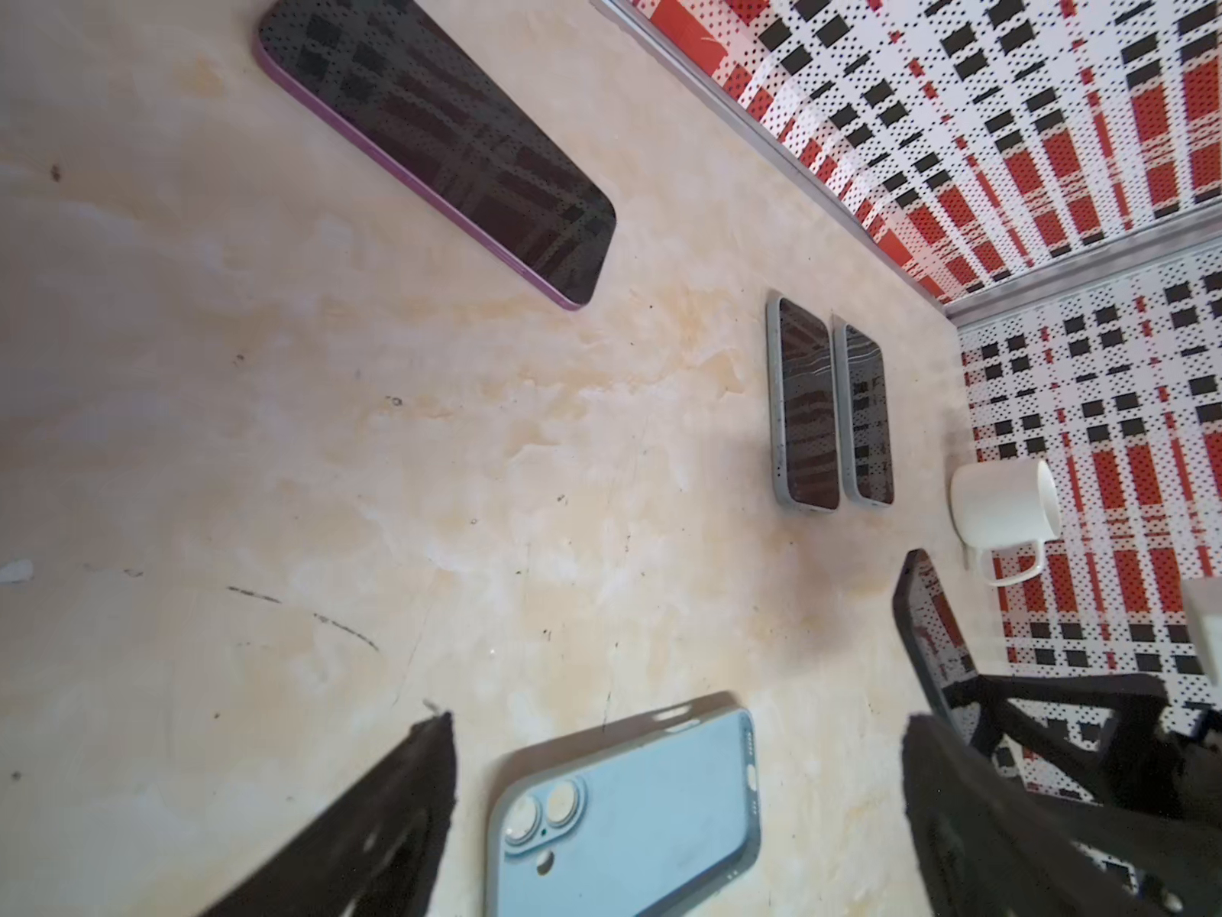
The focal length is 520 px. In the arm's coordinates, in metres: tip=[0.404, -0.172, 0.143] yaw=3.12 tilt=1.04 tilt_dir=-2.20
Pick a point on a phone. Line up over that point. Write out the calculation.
Phone: at (361, 59)
Where the gripper would land: (419, 700)
Error right in the image: about -0.060 m
Error up in the image: about 0.216 m
Image right, in the arm's axes = (cos(yaw), sin(yaw)) = (cos(3.12), sin(3.12)) = (-1.000, 0.022)
Image up, in the arm's axes = (-sin(yaw), cos(yaw)) = (-0.022, -1.000)
Move = error right * image right + error up * image up = -0.060 * (-1.000, 0.022) + 0.216 * (-0.022, -1.000) = (0.055, -0.217) m
Target = tip + move = (0.404, -0.172) + (0.055, -0.217) = (0.459, -0.389) m
Length of the move = sqrt(0.055^2 + (-0.217)^2) = 0.224 m
Lined up to begin with (within 0.02 m)? 0.224 >= 0.02, so no
